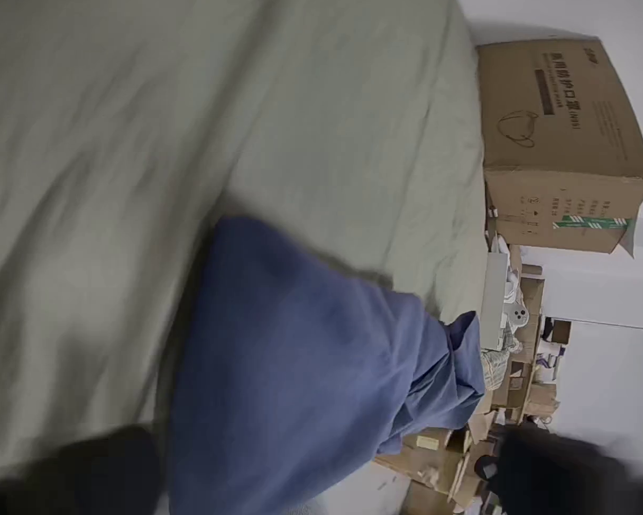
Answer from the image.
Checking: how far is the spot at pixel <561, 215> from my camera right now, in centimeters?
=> 74.6 centimeters
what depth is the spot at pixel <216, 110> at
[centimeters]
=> 13.0 centimeters
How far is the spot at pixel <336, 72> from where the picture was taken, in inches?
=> 7.9 inches
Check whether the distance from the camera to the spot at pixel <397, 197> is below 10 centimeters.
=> nope
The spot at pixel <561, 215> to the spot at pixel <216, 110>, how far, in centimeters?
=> 101.1 centimeters
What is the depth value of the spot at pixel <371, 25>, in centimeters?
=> 24.1 centimeters
